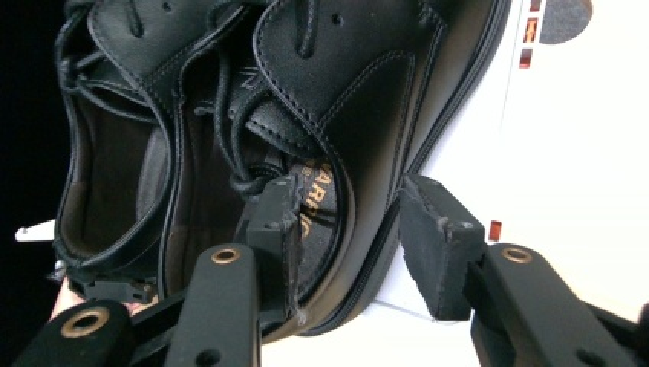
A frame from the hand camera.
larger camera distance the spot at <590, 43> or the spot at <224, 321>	spot at <590, 43>
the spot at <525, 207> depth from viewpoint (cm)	30.2
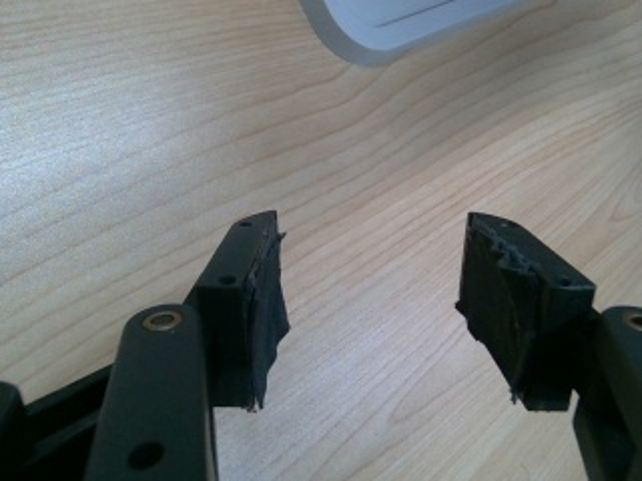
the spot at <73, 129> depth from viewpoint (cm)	12.4
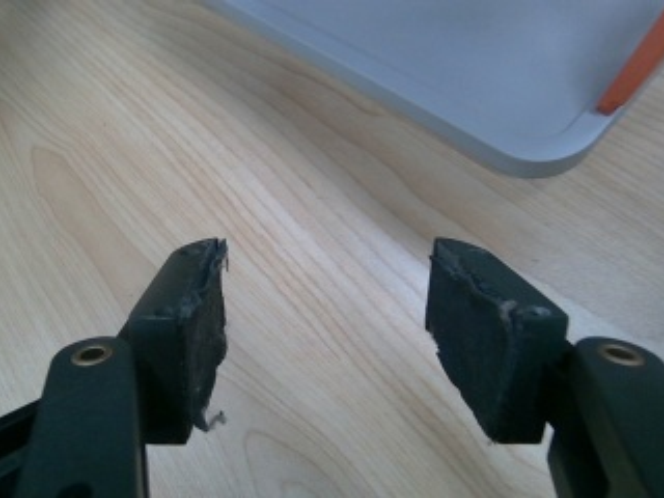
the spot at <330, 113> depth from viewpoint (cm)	20.4
